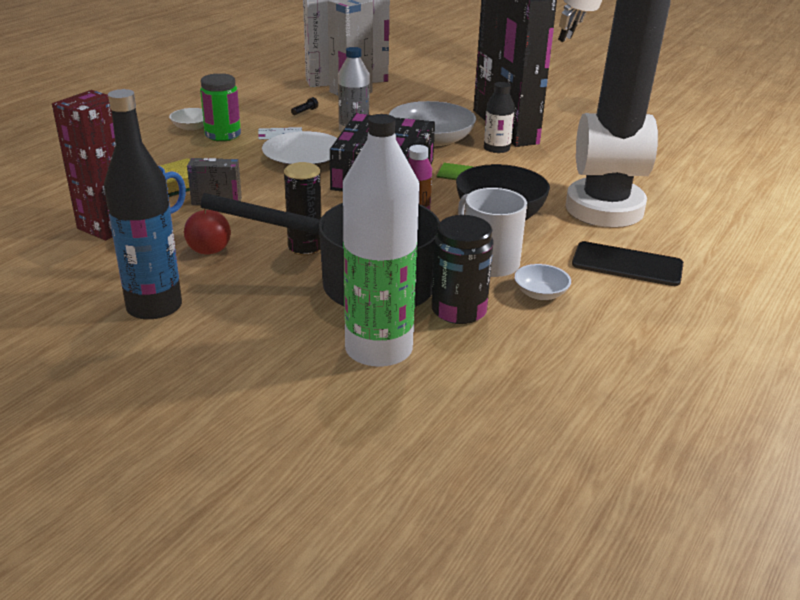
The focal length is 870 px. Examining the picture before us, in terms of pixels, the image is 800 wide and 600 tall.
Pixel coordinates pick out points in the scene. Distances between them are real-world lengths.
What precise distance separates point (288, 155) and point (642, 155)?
64.5 cm

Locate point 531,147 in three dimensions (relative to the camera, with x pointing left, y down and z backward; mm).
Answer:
(-256, -297, -1692)

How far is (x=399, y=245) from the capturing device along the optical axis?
1.006 m

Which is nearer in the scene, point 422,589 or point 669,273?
point 422,589

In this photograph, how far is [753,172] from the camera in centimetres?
161.8

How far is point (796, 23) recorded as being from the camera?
2.494 m

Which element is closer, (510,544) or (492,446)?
(510,544)

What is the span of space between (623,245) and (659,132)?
507mm

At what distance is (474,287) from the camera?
1142 millimetres

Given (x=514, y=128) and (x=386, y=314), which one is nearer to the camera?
(x=386, y=314)

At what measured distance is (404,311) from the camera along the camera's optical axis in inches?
41.91

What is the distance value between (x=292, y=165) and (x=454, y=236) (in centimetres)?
30.4

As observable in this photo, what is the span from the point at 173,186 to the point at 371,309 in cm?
58.5

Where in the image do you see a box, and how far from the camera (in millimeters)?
(349, 32), 1813 millimeters

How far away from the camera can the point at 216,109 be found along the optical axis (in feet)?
5.375

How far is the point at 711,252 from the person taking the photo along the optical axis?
1.360 metres

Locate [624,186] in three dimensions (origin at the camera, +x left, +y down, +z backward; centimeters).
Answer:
(-36.4, -18.4, -141.0)

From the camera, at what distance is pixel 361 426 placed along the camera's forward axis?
3.277 ft

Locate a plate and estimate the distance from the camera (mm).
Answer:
[299, 147], 1655 mm
